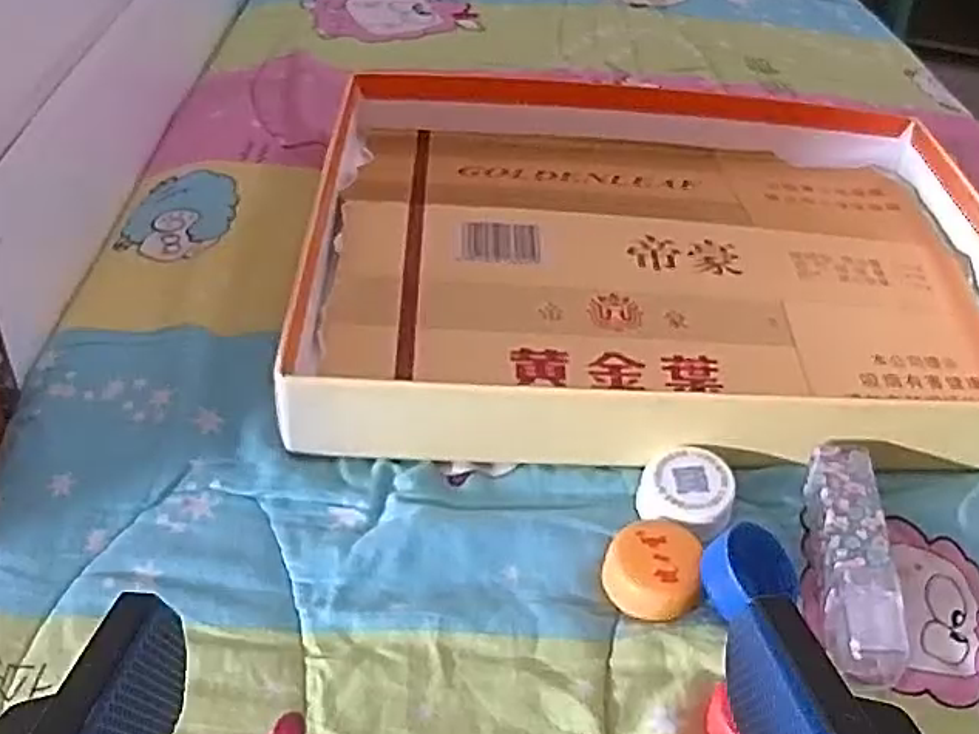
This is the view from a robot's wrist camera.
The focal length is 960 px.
**Question:** Scanning this image right to left, as in Arabic, would you reach the blue cap at (751, 564) after or before the centre?
[A] after [B] before
**Answer:** B

**Question:** In a selfie-style mirrored version of this photo, is the blue cap at (751, 564) on the right side?
[A] no [B] yes
**Answer:** A

